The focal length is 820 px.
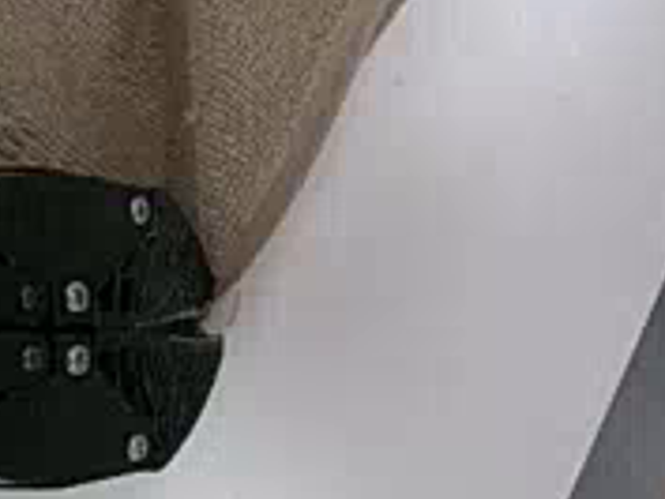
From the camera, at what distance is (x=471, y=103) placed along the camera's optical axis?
1.057 feet

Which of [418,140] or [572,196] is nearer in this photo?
[418,140]

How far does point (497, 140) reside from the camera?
1.088ft

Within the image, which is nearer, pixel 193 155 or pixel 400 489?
pixel 193 155

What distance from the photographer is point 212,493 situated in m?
0.270

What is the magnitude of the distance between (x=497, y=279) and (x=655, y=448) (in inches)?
66.64

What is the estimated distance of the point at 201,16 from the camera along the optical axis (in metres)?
0.240

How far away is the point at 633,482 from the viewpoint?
5.815 ft

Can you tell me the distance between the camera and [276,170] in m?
0.257

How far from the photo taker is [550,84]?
1.137 feet

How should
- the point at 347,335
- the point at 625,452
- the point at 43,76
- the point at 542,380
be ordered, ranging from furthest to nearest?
the point at 625,452 → the point at 542,380 → the point at 347,335 → the point at 43,76

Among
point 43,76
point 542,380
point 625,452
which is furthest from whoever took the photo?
point 625,452

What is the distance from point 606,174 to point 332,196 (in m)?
0.154

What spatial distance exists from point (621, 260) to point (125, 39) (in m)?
0.248

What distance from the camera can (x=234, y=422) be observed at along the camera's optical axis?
27.3cm

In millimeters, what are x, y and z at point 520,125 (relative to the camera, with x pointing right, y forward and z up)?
(79, 338, 52)

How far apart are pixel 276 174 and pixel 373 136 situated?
54mm

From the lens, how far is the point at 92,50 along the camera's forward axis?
240 millimetres

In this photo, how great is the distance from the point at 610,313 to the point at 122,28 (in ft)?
0.826

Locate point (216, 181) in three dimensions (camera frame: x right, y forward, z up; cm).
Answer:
(-3.2, 24.7, 1.9)

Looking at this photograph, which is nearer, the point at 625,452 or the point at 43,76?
the point at 43,76

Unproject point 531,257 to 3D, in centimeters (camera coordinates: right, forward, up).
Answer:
(8.7, 34.7, -0.3)

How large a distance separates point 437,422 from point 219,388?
0.096m
